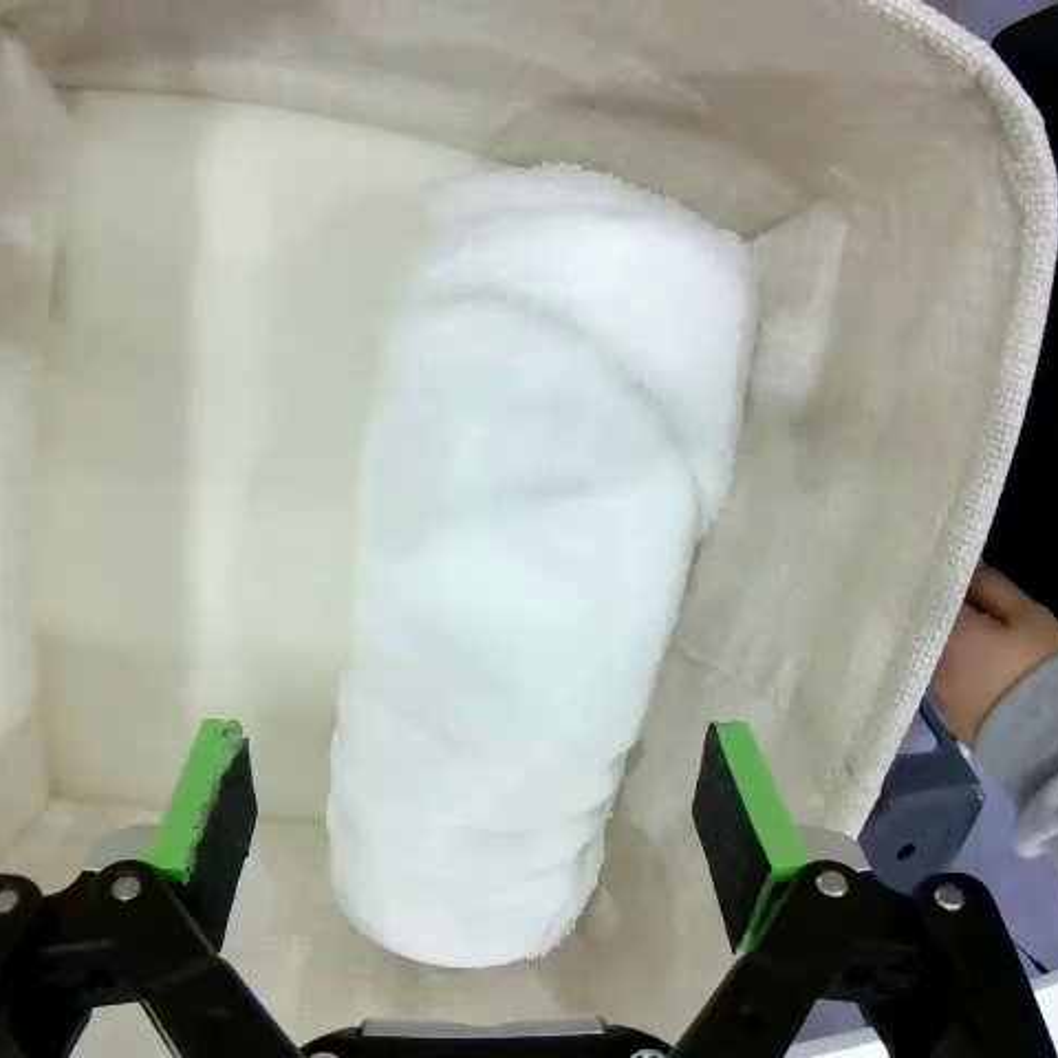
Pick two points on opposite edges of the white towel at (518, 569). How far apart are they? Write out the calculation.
True span ≈ 7.3 cm
Opposite edges: (360, 531), (677, 607)
Span in the image = √((677 − 360)² + (607 − 531)²) = 326 px
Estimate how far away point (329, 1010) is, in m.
0.208
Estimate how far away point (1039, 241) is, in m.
0.111
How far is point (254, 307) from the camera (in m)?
0.208
